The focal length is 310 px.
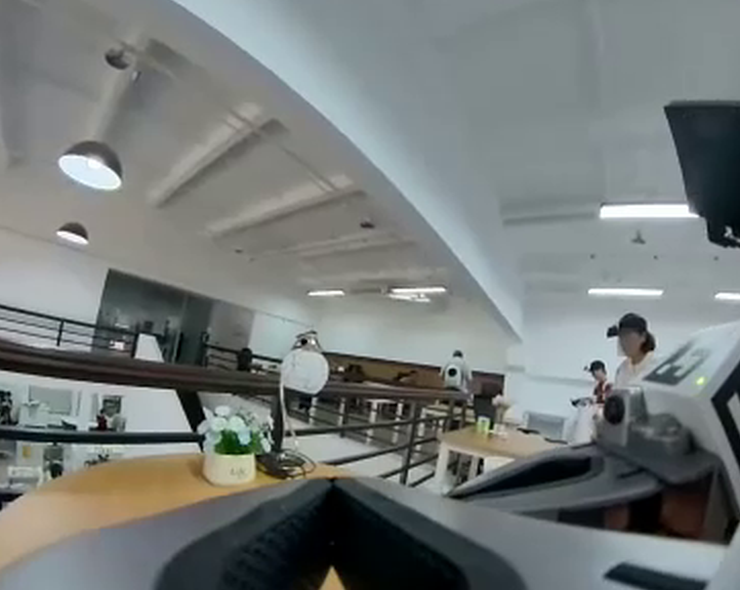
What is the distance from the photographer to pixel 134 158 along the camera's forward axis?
366.7 centimetres

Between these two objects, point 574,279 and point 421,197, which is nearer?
point 421,197

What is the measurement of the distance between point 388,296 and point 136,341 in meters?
5.054

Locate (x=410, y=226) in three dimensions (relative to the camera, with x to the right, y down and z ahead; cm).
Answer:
(29.3, -48.8, 220.2)

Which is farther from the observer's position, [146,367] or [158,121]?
[158,121]

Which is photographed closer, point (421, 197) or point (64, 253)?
point (421, 197)

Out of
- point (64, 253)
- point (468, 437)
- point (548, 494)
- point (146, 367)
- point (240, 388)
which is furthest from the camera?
point (64, 253)

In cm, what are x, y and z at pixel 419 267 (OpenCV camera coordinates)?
(94.0, -53.3, 595.2)

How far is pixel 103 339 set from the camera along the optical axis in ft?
13.585

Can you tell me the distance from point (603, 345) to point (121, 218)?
8.833 metres

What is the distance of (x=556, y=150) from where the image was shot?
3.035 metres

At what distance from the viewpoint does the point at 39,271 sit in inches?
132.72

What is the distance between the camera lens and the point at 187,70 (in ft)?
7.893

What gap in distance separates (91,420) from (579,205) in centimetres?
795.0

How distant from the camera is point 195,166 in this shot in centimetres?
382.3

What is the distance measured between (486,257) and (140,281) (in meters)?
5.787

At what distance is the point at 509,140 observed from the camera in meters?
3.047

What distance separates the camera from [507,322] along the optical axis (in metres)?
4.391

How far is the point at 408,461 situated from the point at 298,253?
4904mm

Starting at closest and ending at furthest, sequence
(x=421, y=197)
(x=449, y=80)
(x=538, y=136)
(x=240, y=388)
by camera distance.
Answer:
(x=240, y=388)
(x=421, y=197)
(x=449, y=80)
(x=538, y=136)

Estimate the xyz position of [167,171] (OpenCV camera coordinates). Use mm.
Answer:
(-3051, -2013, 4058)

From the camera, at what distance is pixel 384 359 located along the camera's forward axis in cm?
635.5

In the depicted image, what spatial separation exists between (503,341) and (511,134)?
151.25 inches
